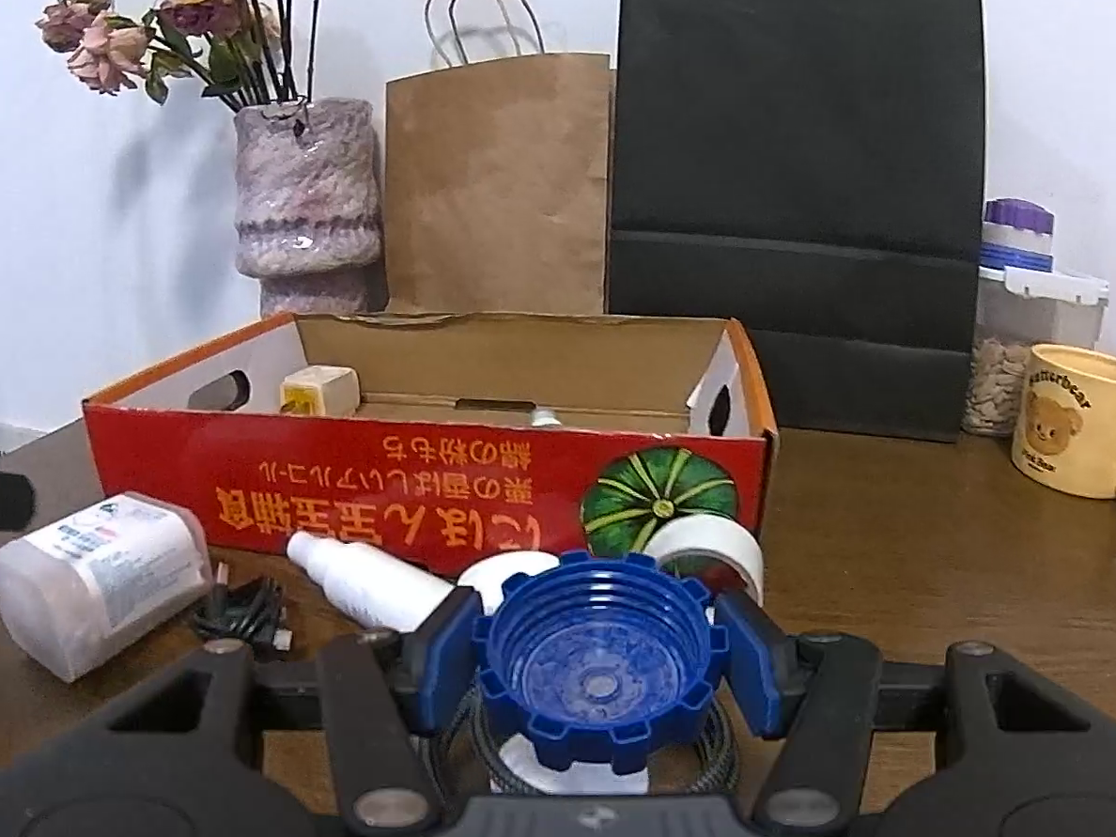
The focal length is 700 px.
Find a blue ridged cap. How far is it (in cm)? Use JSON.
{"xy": [600, 656], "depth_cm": 13.0}
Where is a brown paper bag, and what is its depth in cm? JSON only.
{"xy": [496, 151], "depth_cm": 51.1}
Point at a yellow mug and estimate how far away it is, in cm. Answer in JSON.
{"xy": [1092, 406], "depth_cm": 34.3}
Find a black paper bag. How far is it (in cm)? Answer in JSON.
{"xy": [798, 168], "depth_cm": 42.2}
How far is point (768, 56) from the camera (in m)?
0.404
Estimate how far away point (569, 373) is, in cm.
48.2
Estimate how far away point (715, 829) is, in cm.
5.3
